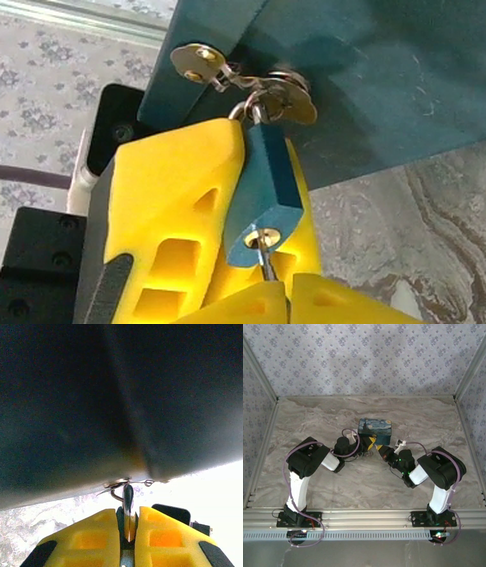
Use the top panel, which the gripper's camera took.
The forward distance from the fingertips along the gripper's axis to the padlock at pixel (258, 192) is 20 mm.
